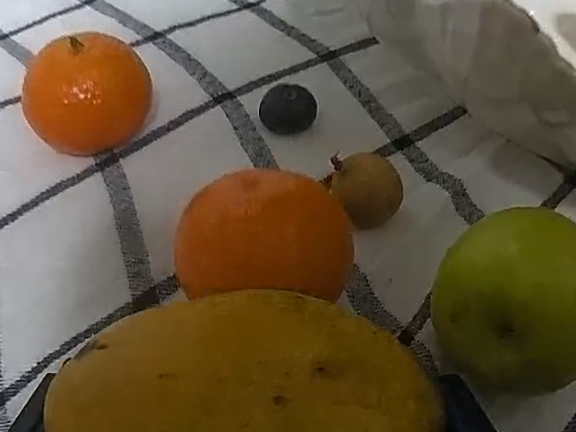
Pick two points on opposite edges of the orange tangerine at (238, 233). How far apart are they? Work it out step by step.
Real span ≈ 4.4 cm
Edge pixels: (175, 233), (352, 235)
Apparent span = √((352 - 175)² + (235 - 233)²) = 177 px
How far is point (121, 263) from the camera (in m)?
0.17
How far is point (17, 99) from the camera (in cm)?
21.9
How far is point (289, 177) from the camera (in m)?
0.14
